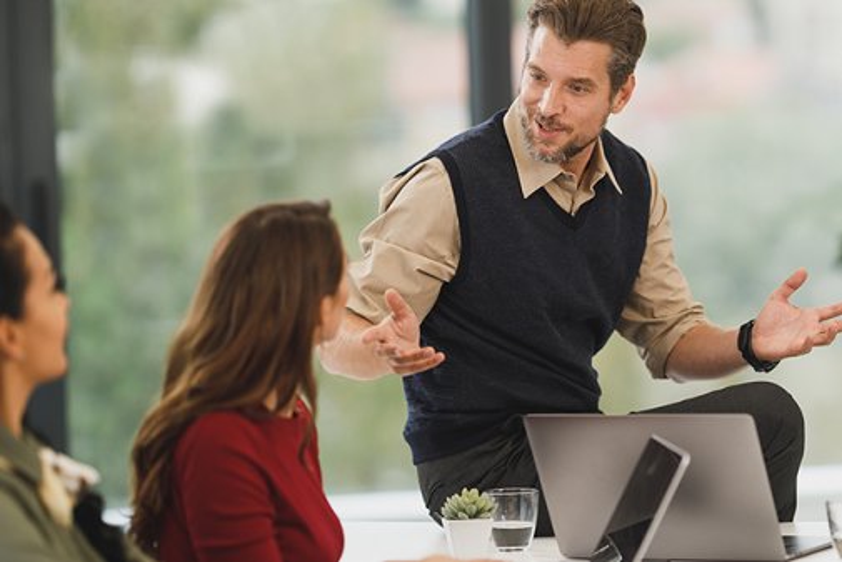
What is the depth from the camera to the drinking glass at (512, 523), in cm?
445.5
